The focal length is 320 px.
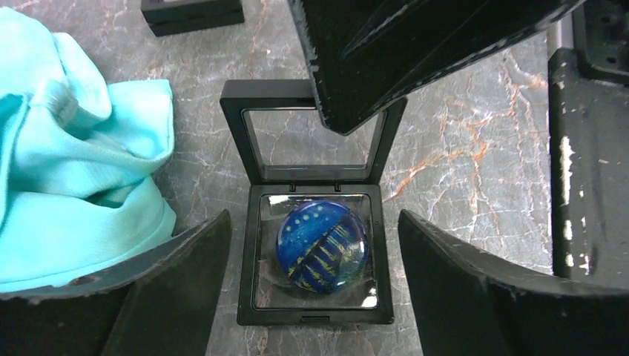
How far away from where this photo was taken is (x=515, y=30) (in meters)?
0.070

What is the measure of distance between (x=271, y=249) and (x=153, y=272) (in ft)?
0.276

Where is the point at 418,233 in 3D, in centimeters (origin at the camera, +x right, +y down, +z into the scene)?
(3.7, 2.1, 12.1)

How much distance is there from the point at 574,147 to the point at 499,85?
0.194 ft

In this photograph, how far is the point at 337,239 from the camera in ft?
0.483

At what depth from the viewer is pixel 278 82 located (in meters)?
0.120

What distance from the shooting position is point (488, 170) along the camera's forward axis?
0.615 ft

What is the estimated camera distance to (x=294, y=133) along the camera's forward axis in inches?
7.92

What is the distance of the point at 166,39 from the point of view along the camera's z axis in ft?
0.786

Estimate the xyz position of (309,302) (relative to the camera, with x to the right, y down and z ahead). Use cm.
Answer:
(-0.5, 5.9, 15.2)

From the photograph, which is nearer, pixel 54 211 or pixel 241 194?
pixel 54 211

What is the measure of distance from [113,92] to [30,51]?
45 millimetres

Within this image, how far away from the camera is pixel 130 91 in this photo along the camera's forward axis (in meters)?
0.200

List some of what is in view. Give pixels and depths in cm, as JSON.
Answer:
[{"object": "brooch", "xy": [323, 245], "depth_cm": 14.9}, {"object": "open black display case", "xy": [249, 297], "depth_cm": 15.1}]

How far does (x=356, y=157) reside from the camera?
19.3cm

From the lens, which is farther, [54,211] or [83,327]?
[54,211]

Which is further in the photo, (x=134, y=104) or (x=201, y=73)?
(x=201, y=73)

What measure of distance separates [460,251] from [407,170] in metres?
0.098
